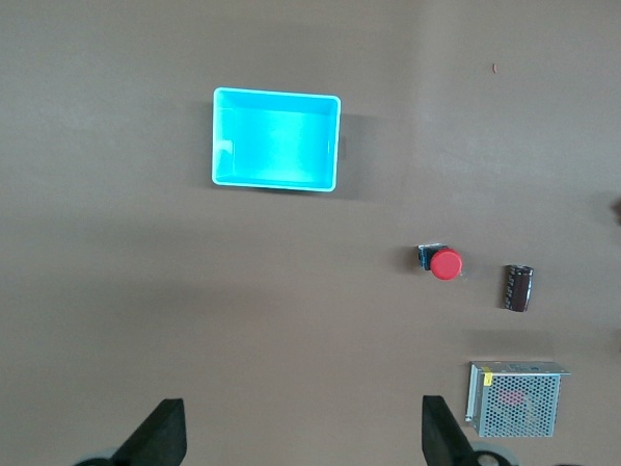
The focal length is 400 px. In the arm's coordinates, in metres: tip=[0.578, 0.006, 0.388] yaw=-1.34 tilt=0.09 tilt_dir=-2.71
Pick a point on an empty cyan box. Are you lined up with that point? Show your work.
Empty cyan box: at (274, 138)
Going straight down, the gripper lands at: (318, 249)
Gap right in the picture ≈ -0.055 m
Gap up in the picture ≈ 0.147 m
Picture right, in the arm's axes = (cos(yaw), sin(yaw)) = (cos(-1.34), sin(-1.34)) = (0.229, -0.973)
Picture up, in the arm's axes = (-sin(yaw), cos(yaw)) = (0.973, 0.229)
Move = gap right × picture right + gap up × picture up = -0.055 × (0.229, -0.973) + 0.147 × (0.973, 0.229) = (0.130, 0.087) m
Goal = tip + move = (0.578, 0.006) + (0.130, 0.087) = (0.708, 0.093) m
Distance to move = √(0.130² + 0.087²) = 0.156 m
Lined up (within 0.02 m)? 0.156 ≥ 0.02, so no
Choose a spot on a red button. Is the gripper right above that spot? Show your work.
Red button: at (443, 263)
Going straight down, the gripper lands at: (318, 249)
Gap right in the picture ≈ 0.152 m
Gap up in the picture ≈ -0.009 m
Picture right, in the arm's axes = (cos(yaw), sin(yaw)) = (cos(-1.34), sin(-1.34)) = (0.229, -0.973)
Picture up, in the arm's axes = (-sin(yaw), cos(yaw)) = (0.973, 0.229)
Move = gap right × picture right + gap up × picture up = 0.152 × (0.229, -0.973) + (-0.009) × (0.973, 0.229) = (0.026, -0.150) m
Goal = tip + move = (0.578, 0.006) + (0.026, -0.150) = (0.604, -0.144) m
Distance to move = √(0.026² + (-0.150)²) = 0.152 m
Lined up (within 0.02 m)? 0.152 ≥ 0.02, so no
